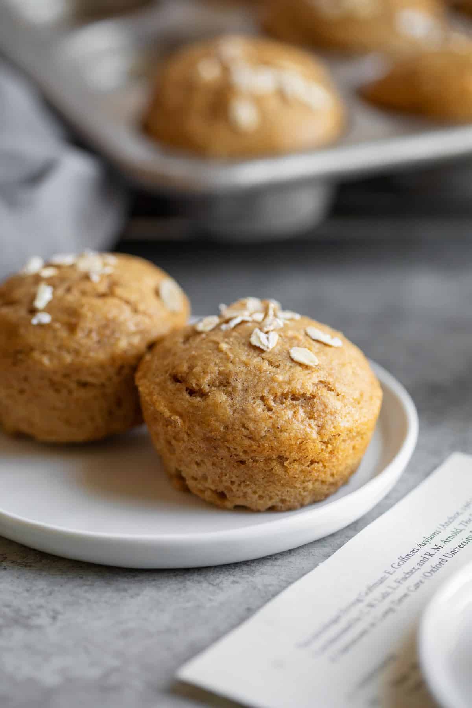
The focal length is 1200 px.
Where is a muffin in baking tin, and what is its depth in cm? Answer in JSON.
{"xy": [243, 99], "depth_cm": 47.4}
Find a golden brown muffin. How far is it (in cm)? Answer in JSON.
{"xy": [260, 406], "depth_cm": 33.0}
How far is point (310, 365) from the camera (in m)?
0.337
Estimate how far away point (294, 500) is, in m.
0.336
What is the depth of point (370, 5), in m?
0.556
